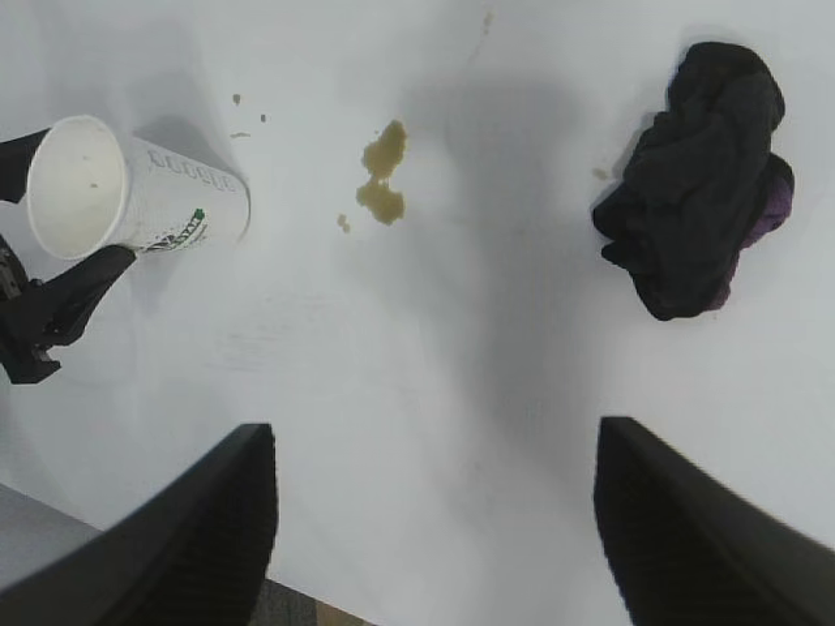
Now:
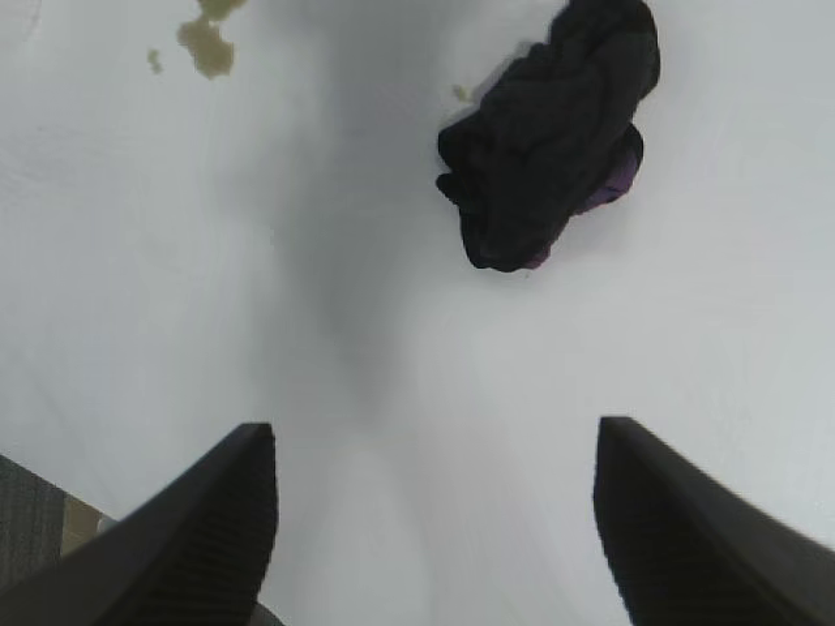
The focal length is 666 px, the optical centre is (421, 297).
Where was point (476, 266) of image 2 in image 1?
[660, 319]
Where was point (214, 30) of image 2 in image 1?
[384, 186]
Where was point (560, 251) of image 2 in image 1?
[738, 287]
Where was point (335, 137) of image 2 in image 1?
[501, 241]
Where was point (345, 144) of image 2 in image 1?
[510, 244]
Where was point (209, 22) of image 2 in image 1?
[378, 181]
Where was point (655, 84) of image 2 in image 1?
[783, 113]
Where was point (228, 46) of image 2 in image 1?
[397, 195]
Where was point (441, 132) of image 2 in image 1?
[593, 211]
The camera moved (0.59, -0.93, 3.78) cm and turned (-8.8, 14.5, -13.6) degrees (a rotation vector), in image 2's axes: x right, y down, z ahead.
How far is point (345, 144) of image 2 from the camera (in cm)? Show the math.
In image 1: (510, 244)
Lens distortion: small
With the camera's turn undone = (510, 244) rotated by (8.8, -14.5, 13.6) degrees = (364, 143)
Parallax in x = 364 - 345 = 19 px
Pixels from centre = 364 - 421 = -57 px
Depth = (focal length * move right - pixels from centre * move ahead) / parallax = (666 * 0.59 - (-57) * 3.78) / 19 = (392.94 - (-215.46)) / 19 = 608.4 / 19 = 32.0 cm
